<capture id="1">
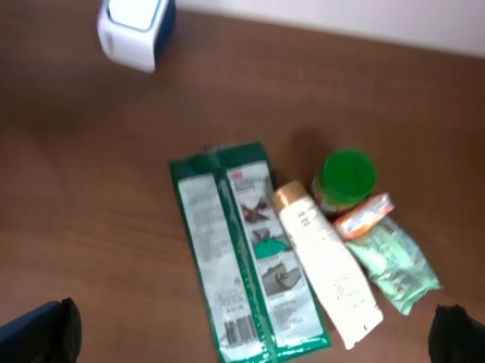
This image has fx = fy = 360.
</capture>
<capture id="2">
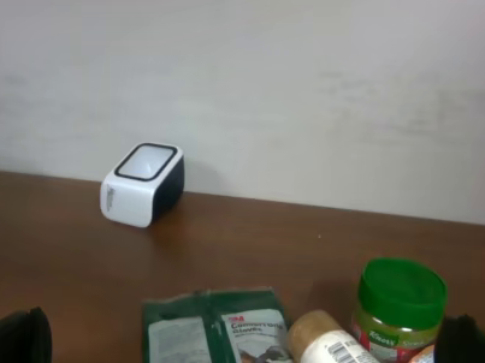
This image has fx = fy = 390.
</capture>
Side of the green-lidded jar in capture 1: right.
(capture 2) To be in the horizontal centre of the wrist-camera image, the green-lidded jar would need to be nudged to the left.
